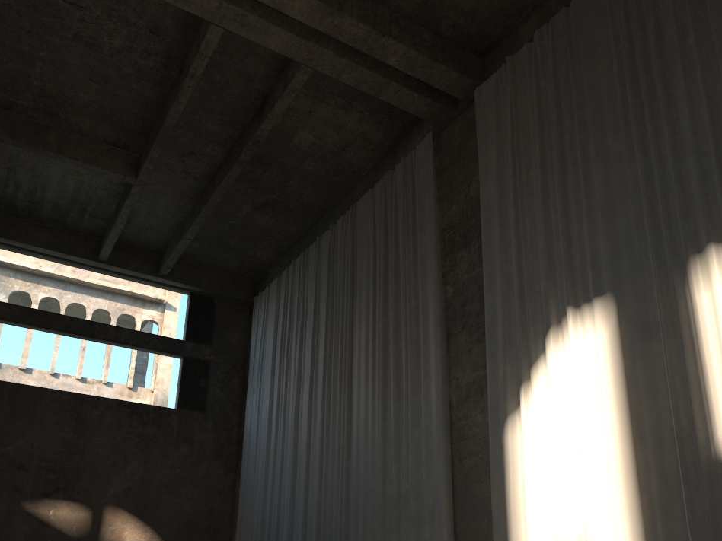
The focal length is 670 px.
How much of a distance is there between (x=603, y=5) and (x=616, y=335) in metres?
4.26

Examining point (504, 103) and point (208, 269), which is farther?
point (208, 269)

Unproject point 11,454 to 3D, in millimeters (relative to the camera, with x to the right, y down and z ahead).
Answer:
(-7323, 3837, 13644)

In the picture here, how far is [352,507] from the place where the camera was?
34.8 feet

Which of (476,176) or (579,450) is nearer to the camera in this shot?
(579,450)

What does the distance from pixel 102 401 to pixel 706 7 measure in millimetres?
13444

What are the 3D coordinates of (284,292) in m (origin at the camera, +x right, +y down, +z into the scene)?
(-1.78, 0.52, 15.65)

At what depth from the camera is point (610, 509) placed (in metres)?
6.45

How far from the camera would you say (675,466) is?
6.02 m

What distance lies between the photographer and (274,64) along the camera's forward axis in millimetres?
11349

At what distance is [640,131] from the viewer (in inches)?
298

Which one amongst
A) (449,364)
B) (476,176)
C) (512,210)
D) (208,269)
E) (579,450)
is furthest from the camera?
(208,269)

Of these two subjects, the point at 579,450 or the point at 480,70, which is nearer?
the point at 579,450

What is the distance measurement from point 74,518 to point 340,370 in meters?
6.87

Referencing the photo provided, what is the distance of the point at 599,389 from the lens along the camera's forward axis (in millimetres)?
7033

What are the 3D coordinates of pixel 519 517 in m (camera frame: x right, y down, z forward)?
(1.85, 2.86, 7.47)

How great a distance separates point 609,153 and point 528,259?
1552mm

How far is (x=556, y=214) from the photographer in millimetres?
8433

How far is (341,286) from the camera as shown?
13061mm

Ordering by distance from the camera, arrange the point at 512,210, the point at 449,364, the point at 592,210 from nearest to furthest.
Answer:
the point at 592,210 < the point at 512,210 < the point at 449,364

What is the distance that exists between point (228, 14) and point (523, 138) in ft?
14.4

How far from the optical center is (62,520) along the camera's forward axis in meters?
13.6

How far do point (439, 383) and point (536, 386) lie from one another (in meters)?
1.98
